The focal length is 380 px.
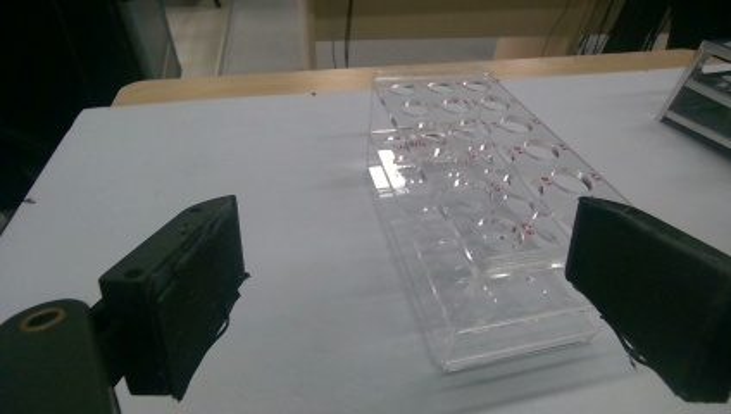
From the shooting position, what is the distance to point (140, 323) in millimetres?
61

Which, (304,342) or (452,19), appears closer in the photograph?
(304,342)

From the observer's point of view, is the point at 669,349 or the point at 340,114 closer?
the point at 669,349

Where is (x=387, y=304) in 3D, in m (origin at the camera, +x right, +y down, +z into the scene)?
(0.011, 0.050, 0.194)

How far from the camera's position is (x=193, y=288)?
71 mm

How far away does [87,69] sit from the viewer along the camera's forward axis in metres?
1.09

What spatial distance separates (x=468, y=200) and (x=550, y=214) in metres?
0.03

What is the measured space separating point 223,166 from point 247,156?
20 mm

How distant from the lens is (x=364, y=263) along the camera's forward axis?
0.21 m

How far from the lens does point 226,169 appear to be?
0.889 ft

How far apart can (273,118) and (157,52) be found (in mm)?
1417

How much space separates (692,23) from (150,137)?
1.56m

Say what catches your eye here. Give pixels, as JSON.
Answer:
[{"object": "clear plastic rack", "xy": [481, 214]}]

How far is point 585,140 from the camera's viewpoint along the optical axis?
323 mm

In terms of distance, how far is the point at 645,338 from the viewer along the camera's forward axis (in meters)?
0.08

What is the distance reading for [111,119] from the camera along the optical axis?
0.31m

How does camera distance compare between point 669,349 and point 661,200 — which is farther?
point 661,200

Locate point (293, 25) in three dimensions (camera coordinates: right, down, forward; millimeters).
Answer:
(-511, -1307, 2678)
